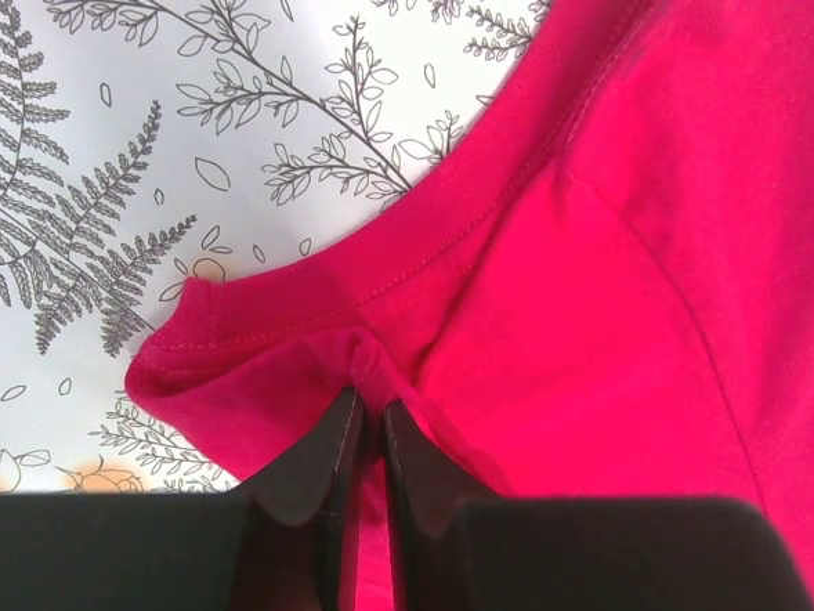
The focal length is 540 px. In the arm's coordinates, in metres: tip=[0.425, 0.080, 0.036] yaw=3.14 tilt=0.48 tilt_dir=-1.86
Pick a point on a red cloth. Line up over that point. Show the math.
Red cloth: at (589, 303)
Going straight down, the gripper lands at: (369, 401)
Offset right in the image ≈ 0.068 m
Offset up in the image ≈ 0.021 m
Image right, in the arm's axes = (cos(yaw), sin(yaw)) = (cos(3.14), sin(3.14)) = (-1.000, 0.002)
Image up, in the arm's axes = (-sin(yaw), cos(yaw)) = (-0.002, -1.000)
Move = offset right · image right + offset up · image up = 0.068 · (-1.000, 0.002) + 0.021 · (-0.002, -1.000) = (-0.068, -0.021) m
Target = tip + move = (0.425, 0.080) + (-0.068, -0.021) = (0.357, 0.059) m
Length of the move = √((-0.068)² + (-0.021)²) = 0.071 m
Lined up before the move (within 0.02 m)? 0.071 ≥ 0.02, so no
